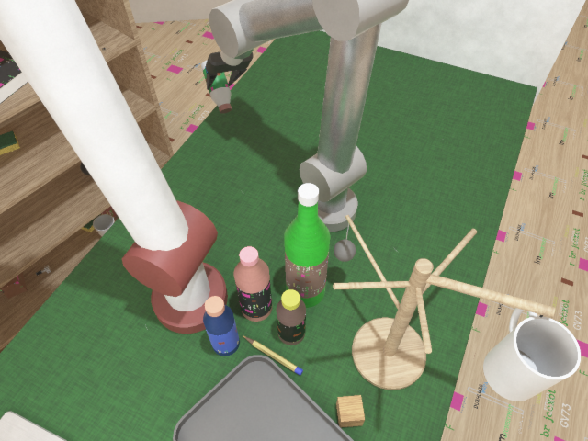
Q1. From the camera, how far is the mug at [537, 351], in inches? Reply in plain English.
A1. The mug at [537, 351] appears at a camera distance of 25.1 in.

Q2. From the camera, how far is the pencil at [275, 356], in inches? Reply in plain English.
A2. The pencil at [275, 356] appears at a camera distance of 33.2 in.

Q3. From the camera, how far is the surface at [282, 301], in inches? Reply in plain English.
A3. The surface at [282, 301] appears at a camera distance of 30.2 in.

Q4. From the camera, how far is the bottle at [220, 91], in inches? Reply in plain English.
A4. The bottle at [220, 91] appears at a camera distance of 44.4 in.

